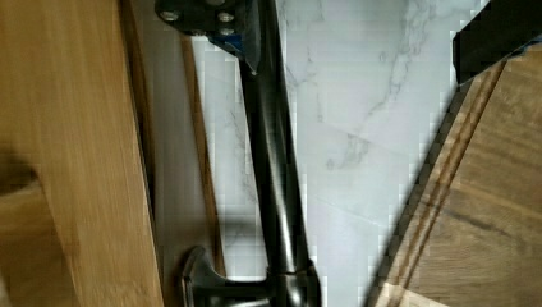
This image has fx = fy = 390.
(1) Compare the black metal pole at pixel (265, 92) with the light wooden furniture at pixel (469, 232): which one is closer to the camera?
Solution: black metal pole
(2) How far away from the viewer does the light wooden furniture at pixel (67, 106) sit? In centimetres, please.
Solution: 14.0
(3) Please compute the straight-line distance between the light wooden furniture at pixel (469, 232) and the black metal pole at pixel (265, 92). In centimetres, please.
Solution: 16.5
